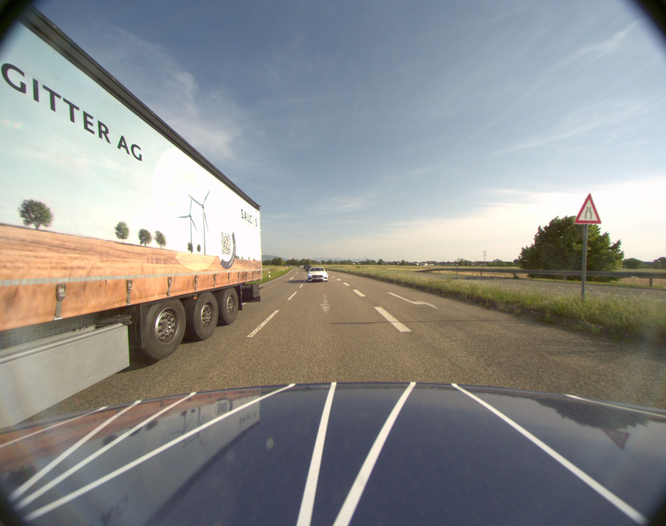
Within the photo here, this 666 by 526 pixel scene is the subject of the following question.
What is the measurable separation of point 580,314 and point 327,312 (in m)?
6.57

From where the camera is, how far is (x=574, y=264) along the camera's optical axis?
18.6m

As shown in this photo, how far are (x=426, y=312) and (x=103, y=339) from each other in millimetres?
7662

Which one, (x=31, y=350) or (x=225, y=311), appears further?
(x=225, y=311)

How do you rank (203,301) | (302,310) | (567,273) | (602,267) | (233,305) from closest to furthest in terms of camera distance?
(203,301) → (233,305) → (302,310) → (567,273) → (602,267)

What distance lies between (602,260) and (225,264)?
85.8ft

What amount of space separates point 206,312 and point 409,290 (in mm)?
11497

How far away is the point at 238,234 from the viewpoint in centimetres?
707

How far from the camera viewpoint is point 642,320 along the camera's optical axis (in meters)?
4.51

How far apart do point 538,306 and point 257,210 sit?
9.70 metres

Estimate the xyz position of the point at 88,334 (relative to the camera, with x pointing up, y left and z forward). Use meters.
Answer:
(-0.91, 3.23, 3.07)

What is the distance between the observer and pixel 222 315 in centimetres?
597

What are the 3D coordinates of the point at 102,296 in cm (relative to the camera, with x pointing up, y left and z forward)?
(-37, 274, 276)

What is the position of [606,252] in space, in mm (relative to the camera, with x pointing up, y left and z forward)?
(1006, -20716, 17825)

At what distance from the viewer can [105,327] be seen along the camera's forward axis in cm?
303

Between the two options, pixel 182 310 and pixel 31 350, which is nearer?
pixel 31 350

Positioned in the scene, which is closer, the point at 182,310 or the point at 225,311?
the point at 182,310

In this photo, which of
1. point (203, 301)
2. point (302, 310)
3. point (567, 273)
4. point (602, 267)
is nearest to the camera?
point (203, 301)

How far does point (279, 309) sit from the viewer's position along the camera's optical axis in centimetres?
899

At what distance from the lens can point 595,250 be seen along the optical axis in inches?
722

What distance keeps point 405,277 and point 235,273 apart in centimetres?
1436

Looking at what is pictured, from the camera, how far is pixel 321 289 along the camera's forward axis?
15913mm

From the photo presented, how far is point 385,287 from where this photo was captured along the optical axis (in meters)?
16.1
